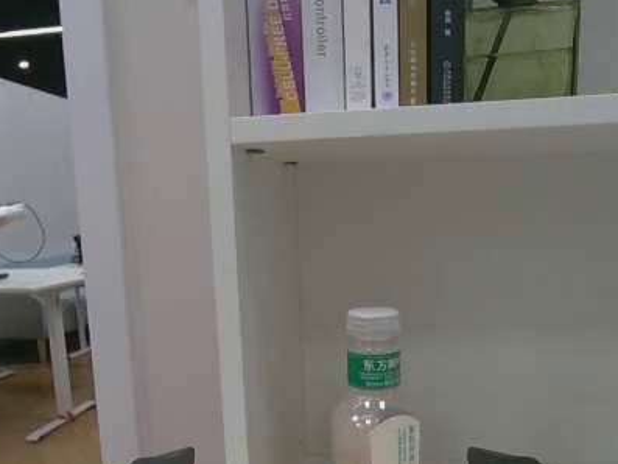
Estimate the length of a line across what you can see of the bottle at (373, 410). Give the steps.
True span ≈ 5.2 cm
Opposite edges: (335, 410), (403, 410)
Apparent span = 403 - 335 = 68 px
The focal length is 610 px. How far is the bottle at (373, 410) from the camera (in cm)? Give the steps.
Distance = focal length · true span / apparent span = 610 · 5.2 / 68 = 46.6 cm
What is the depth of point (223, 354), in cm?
44.9
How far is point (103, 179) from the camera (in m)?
0.70
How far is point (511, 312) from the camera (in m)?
0.64
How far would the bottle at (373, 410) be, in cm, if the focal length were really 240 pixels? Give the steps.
Distance = focal length · true span / apparent span = 240 · 5.2 / 68 = 18.4 cm
